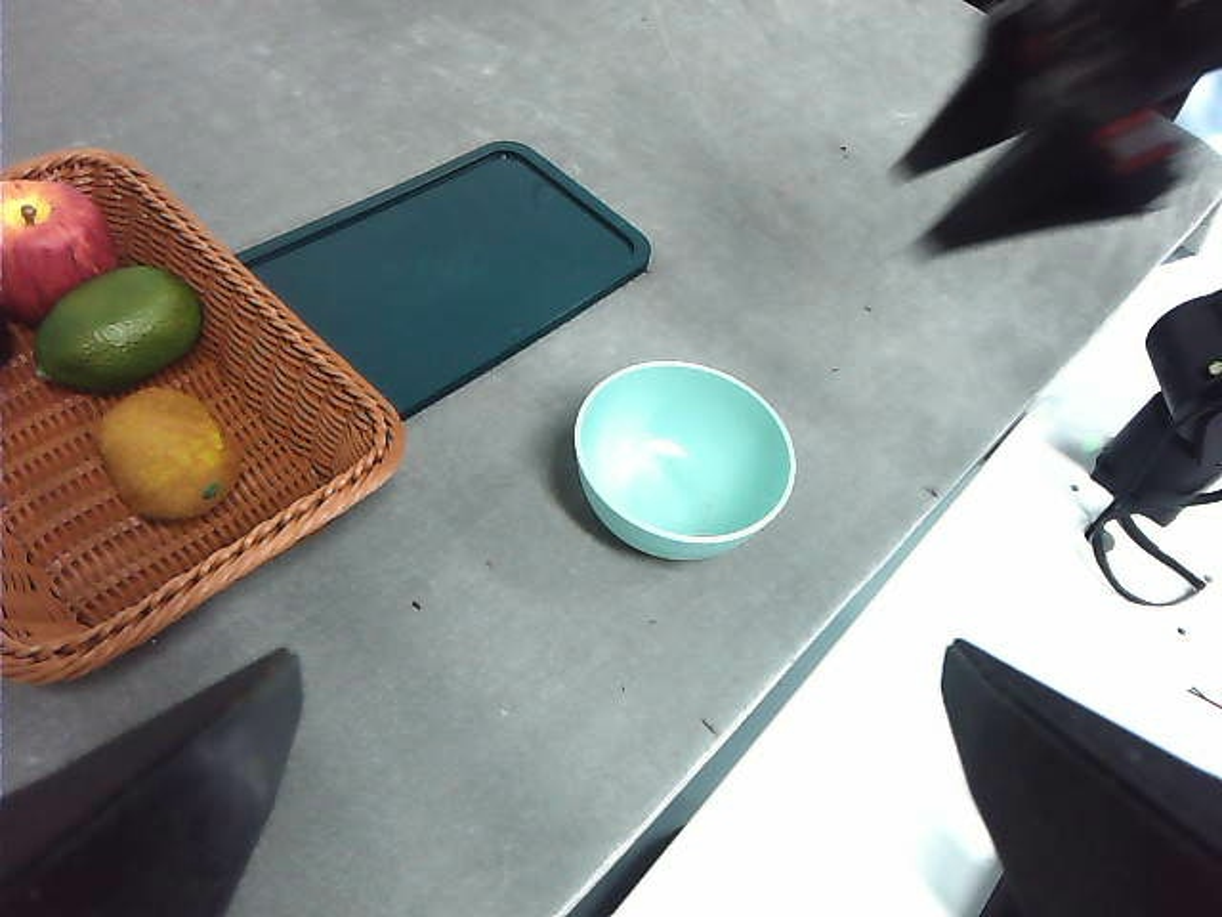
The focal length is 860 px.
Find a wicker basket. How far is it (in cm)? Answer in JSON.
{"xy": [287, 409], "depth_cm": 46.0}
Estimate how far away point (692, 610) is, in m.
0.467
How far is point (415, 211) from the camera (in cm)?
60.8
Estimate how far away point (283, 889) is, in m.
0.357
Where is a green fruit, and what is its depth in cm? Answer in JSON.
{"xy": [119, 327], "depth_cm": 43.7}
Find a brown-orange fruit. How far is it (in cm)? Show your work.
Position in the image: (167, 455)
Edges: (126, 398), (208, 510)
Apparent size = √((208 − 126)² + (510 − 398)²) = 139 px
Real size ≈ 6.6 cm
Distance = focal length × real size / apparent size = 860 × 6.6 / 139 = 40.8 cm
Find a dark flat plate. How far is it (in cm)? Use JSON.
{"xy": [440, 268], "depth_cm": 57.9}
